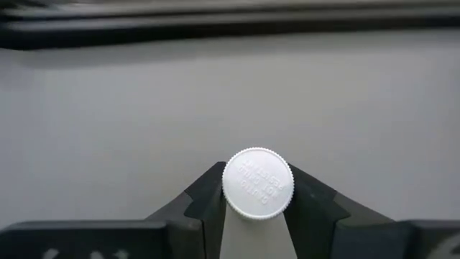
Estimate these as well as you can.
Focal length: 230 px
Q1. the depth at the white cap? (in centimeters) No need to be exact.
A1. approximately 9 centimetres

Q2. Test: the white cap width greater than 6 centimetres?
A2. no

